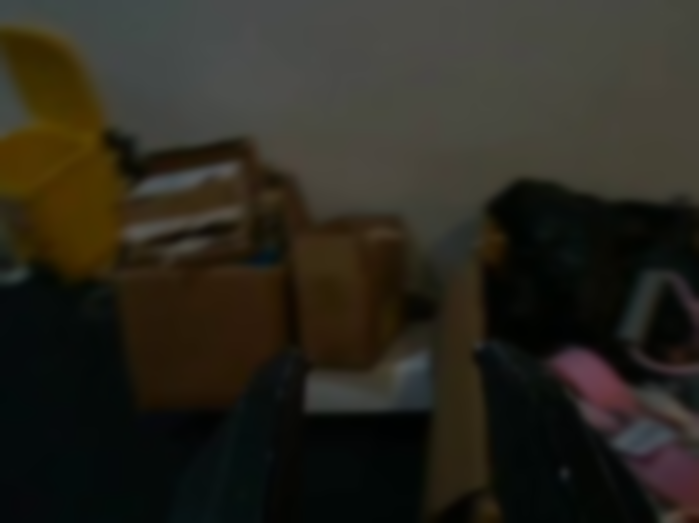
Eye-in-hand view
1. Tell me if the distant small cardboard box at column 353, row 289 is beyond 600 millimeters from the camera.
Yes
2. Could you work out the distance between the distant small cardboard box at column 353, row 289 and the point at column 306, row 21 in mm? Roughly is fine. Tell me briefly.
approx 406 millimeters
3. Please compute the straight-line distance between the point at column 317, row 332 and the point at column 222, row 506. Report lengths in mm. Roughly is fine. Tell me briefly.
838 millimeters
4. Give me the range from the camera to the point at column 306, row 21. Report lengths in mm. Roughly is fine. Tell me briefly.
Looks like 886 millimeters.
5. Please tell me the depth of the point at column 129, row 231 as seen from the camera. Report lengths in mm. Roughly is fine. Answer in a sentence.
It's about 869 millimeters away.
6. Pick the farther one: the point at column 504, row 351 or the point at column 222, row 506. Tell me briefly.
The point at column 504, row 351, I'd say.
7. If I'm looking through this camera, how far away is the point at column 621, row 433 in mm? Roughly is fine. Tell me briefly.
539 millimeters or so.
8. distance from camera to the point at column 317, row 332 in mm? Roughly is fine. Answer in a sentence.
The depth is 900 millimeters.
